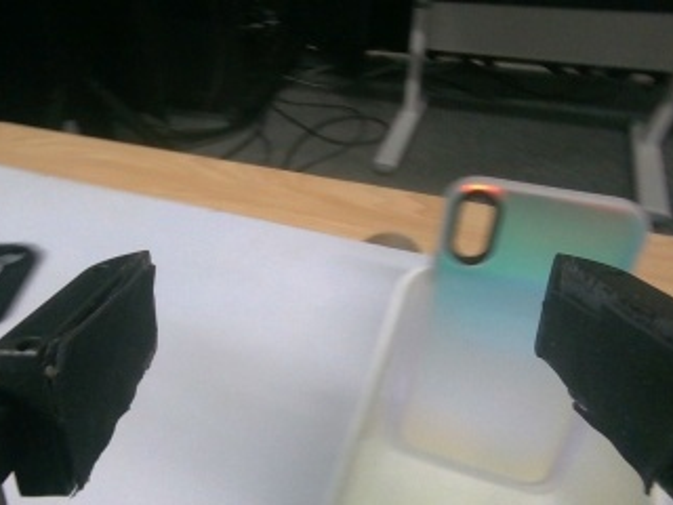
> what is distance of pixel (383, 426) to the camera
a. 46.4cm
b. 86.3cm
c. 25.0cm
c
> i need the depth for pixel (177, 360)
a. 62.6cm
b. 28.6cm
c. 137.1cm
b
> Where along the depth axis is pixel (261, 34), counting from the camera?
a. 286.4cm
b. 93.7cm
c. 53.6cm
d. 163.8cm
d
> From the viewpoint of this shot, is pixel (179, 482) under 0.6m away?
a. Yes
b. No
a
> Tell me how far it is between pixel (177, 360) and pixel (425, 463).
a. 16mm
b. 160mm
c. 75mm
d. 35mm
b
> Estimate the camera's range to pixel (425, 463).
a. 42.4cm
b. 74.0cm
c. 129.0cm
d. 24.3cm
d
